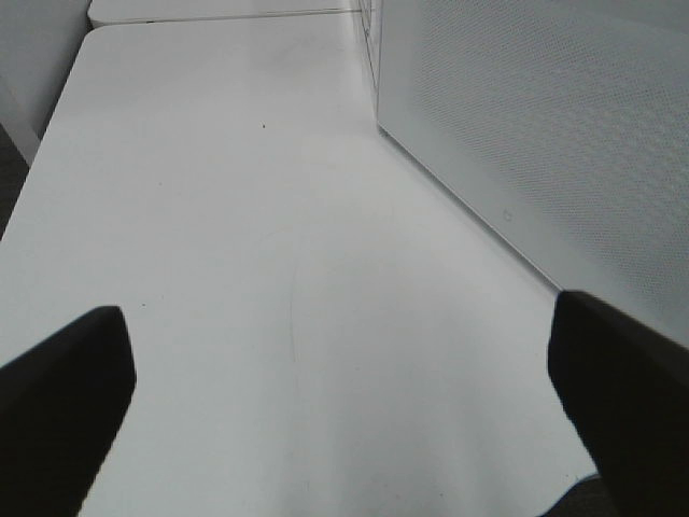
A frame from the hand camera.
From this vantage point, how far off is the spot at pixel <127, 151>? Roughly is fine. 21 inches
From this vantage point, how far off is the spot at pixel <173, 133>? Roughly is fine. 22 inches
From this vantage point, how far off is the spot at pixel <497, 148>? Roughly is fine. 16 inches
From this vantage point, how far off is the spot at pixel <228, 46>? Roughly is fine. 26 inches
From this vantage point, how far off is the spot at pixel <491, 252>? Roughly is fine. 17 inches
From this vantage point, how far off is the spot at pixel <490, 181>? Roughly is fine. 17 inches
